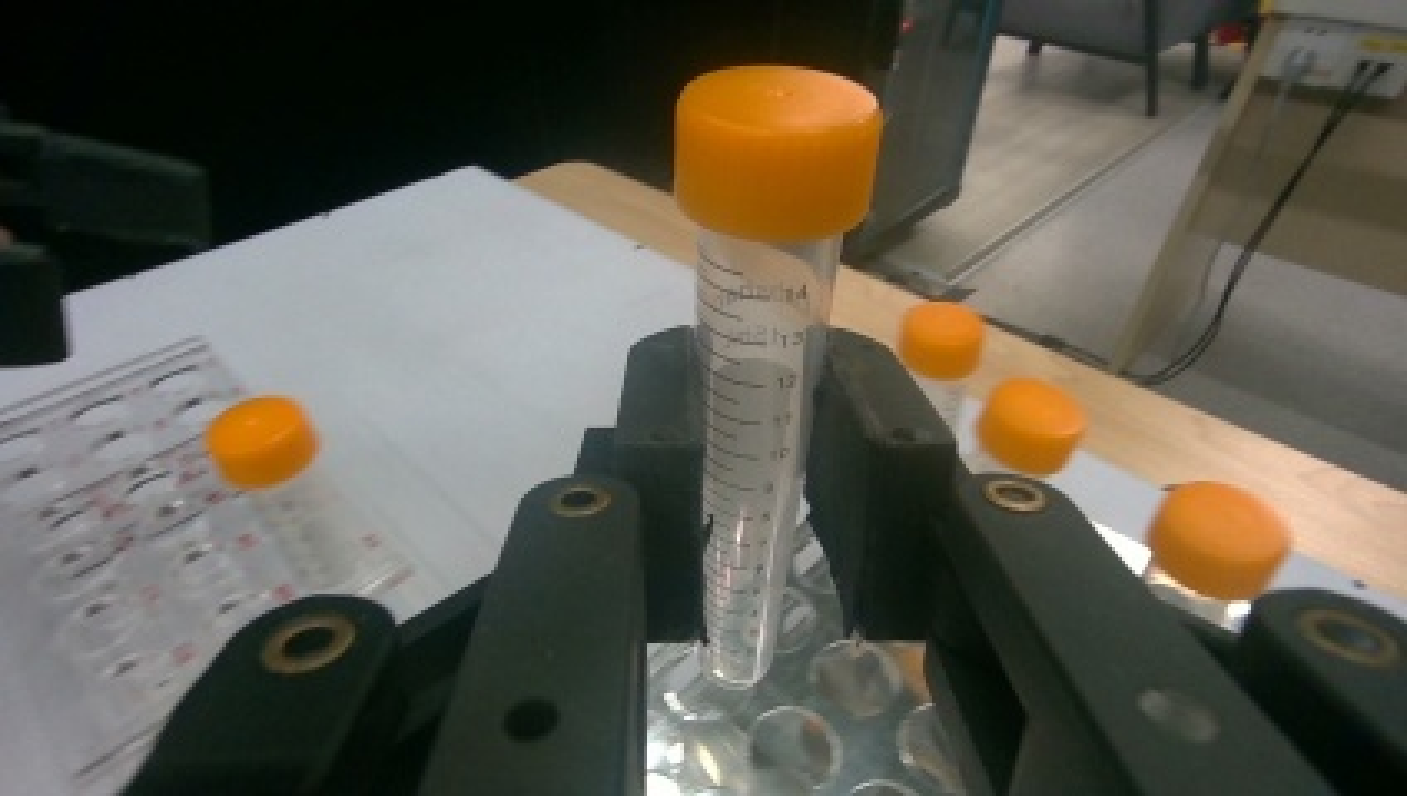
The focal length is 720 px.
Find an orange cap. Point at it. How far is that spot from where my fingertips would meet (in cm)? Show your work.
Where the fingertips would meet: pixel (760, 440), depth ≈ 11.2 cm
Orange cap: pixel (774, 124), depth ≈ 6.5 cm
Ahead = object depth - fingertip depth = 6.5 - 11.2 = -4.7 cm
Right of the fingertips ≈ -0.2 cm
Down from the fingertips ≈ -3.1 cm
Total distance = √(ahead² + right² + down²) = √((-4.7)² + (-0.2)² + (-3.1)²) = 5.6 cm
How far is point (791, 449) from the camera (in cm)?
9.5
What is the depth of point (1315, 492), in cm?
34.3
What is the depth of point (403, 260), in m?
0.465
